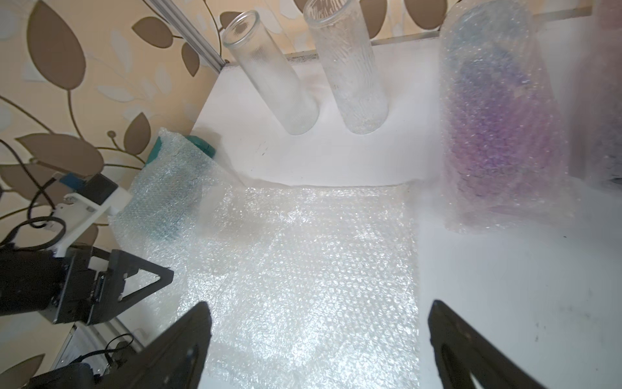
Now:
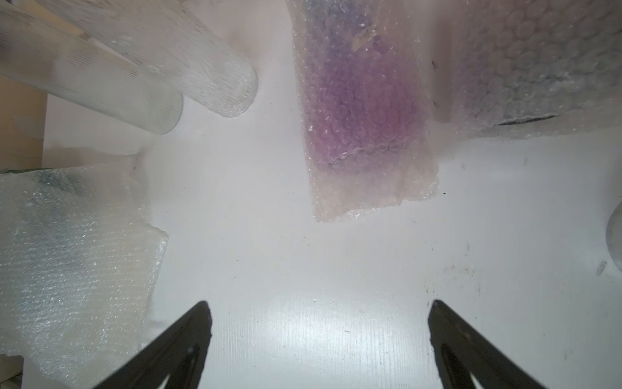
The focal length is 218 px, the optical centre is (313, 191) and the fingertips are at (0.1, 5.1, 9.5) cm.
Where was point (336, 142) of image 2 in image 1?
[493, 155]
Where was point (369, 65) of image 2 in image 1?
[530, 107]
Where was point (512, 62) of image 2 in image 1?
out of view
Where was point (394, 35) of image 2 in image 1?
[548, 93]
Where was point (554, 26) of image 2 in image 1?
out of view
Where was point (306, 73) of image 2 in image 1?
[466, 106]
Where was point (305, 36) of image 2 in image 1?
[466, 83]
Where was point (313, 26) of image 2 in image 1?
[478, 76]
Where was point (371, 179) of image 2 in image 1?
[513, 191]
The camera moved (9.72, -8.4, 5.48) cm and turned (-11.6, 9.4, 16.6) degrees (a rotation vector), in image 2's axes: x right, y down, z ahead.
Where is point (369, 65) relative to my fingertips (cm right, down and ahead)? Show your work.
In image 1: (530, 107)
Lens distortion: small
Without the rotation = (530, 107) rotated by (11.6, -9.4, -16.6) degrees = (453, 12)
Shift in x = 453 − 369 = 84 px
Pixels from centre = 453 − 313 = 140 px
Depth = (focal length × move right − pixels from centre × move ahead) / shift = (218 × 9.72 − 140 × 5.48) / 84 = (2118.96 − 767.2) / 84 = 1351.76 / 84 = 16.1 cm
Right of the camera ≈ 4.1 cm
Down from the camera ≈ -8.6 cm
From the fingertips = (right, down, depth) − fingertips = (4.1, -8.6, 16.1) − (0.1, 5.1, 9.5) = (4.0, -13.7, 6.6) cm
Between the fingers? no
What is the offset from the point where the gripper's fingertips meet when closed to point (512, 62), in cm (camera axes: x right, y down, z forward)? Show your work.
In image 1: out of view, so can't triangulate
Estimated depth ≈ 14.5 cm
Right of the camera ≈ 13.3 cm
Down from the camera ≈ -8.0 cm
From the fingertips = (right, down, depth) − fingertips = (13.3, -8.0, 14.5) − (0.1, 5.1, 9.5) = (13.2, -13.1, 5.0) cm
Between the fingers? no
